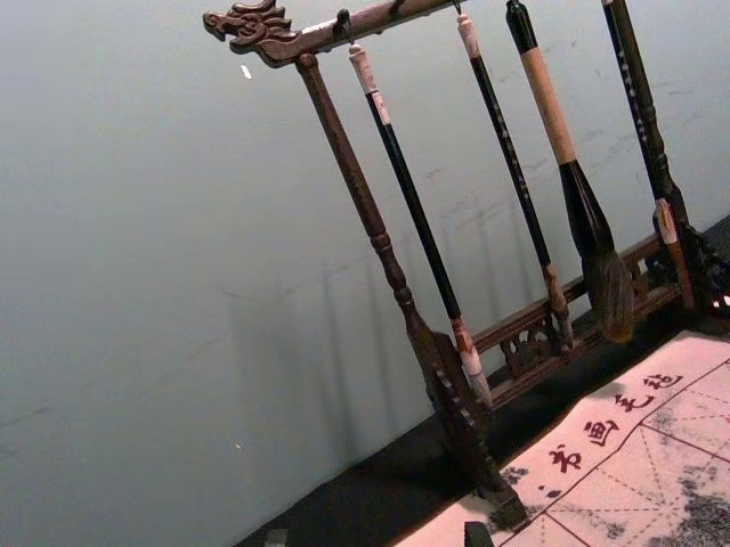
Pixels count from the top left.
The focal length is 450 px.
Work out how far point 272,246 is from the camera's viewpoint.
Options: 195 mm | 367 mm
367 mm
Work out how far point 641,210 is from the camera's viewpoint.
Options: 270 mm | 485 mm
485 mm
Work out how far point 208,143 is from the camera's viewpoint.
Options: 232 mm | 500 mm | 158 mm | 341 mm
341 mm
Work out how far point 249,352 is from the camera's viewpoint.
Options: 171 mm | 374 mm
374 mm
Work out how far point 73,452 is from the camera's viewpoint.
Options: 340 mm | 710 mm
340 mm
